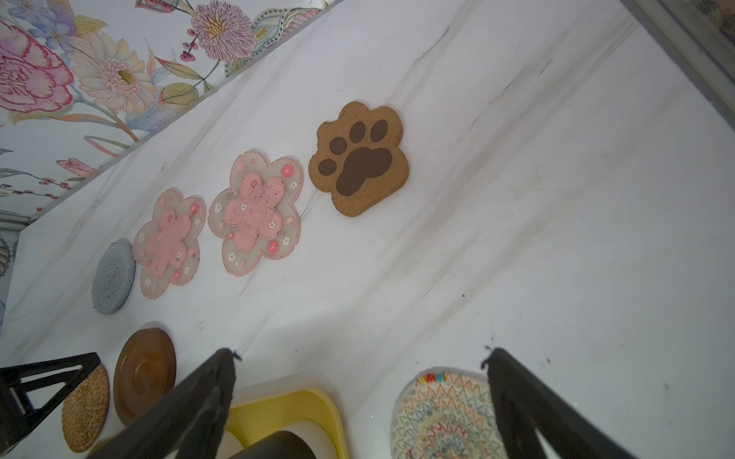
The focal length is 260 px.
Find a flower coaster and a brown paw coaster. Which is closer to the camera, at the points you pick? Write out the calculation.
Flower coaster: pixel (253, 217), depth ≈ 32.9 cm
Brown paw coaster: pixel (358, 165), depth ≈ 28.3 cm
Depths: 28.3 < 32.9
Answer: brown paw coaster
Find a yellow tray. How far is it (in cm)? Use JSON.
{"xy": [258, 416], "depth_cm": 26.2}
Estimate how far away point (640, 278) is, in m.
0.179
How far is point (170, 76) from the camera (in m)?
0.437
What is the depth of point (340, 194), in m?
0.284
